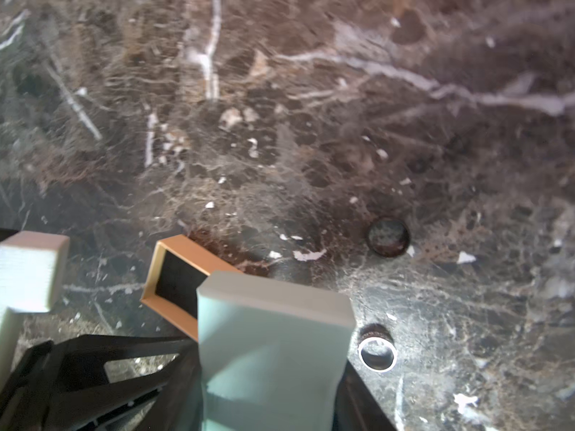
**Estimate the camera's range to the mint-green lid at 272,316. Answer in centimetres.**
7.8 centimeters

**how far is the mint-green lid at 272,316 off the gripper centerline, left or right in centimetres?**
0.3 centimeters right

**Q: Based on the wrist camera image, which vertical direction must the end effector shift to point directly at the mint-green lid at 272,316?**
Up

